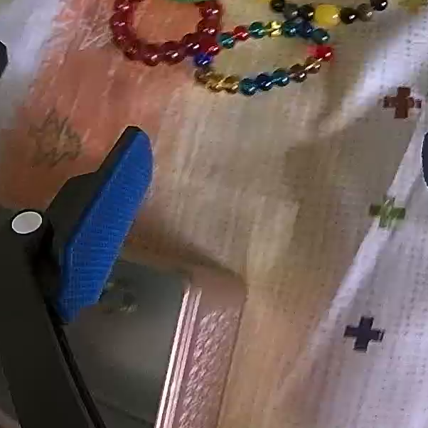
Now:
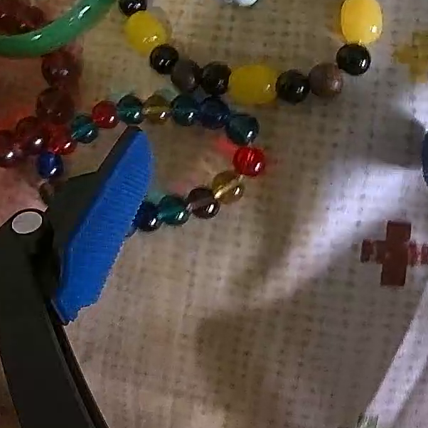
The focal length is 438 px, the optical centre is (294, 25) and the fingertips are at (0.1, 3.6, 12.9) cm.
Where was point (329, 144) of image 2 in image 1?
[366, 44]
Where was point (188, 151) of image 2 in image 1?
[289, 48]
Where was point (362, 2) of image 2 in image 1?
out of view
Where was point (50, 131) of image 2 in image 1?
[205, 41]
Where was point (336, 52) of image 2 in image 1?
out of view
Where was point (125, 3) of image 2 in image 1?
out of view
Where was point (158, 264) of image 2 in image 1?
[266, 112]
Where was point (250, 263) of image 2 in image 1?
[321, 110]
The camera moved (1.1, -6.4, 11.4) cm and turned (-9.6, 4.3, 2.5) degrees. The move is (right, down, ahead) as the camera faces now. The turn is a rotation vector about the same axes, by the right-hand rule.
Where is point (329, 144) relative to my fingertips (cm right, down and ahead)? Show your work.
Match in image 1: (366, 44)
Lens distortion: small
Corrected for the turn = (366, 44) rotated by (9.6, -4.3, -2.5) degrees = (332, -32)
Disparity in y = -32 - 144 = -176 px
Pixels from centre = -32 - 25 = -57 px
Depth = (focal length * move down - pixels from centre * move ahead) / disparity = (438 * (-6.4) - (-57) * 11.4) / (-176) = (-2803.2 - (-649.8)) / (-176) = -2153.4 / (-176) = 12.2 cm
Right of the camera = (x - centre x) * depth / focal length = (329 - 294) * 12.2 / 438 = 1.0 cm
Down from the camera = (y - centre y) * depth / focal length = (144 - 25) * 12.2 / 438 = 3.3 cm
From the fingertips = (right, down, depth) - fingertips = (1.0, 3.3, 12.2) - (0.1, 3.6, 12.9) = (0.9, -0.3, -0.7) cm
Would closing now pinch that exact spot? yes
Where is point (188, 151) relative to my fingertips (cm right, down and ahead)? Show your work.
Match in image 1: (289, 48)
Lens distortion: small
Corrected for the turn = (289, 48) rotated by (9.6, -4.3, -2.5) degrees = (255, -25)
Disparity in y = -25 - 151 = -176 px
Pixels from centre = -25 - 25 = -50 px
Depth = (focal length * move down - pixels from centre * move ahead) / disparity = (438 * (-6.4) - (-50) * 11.4) / (-176) = (-2803.2 - (-570)) / (-176) = -2233.2 / (-176) = 12.7 cm
Right of the camera: about -3.2 cm
Down from the camera: about 3.8 cm
From the fingertips = (right, down, depth) - fingertips = (-3.2, 3.8, 12.7) - (0.1, 3.6, 12.9) = (-3.3, 0.2, -0.2) cm
Would closing now pinch that exact spot? maybe
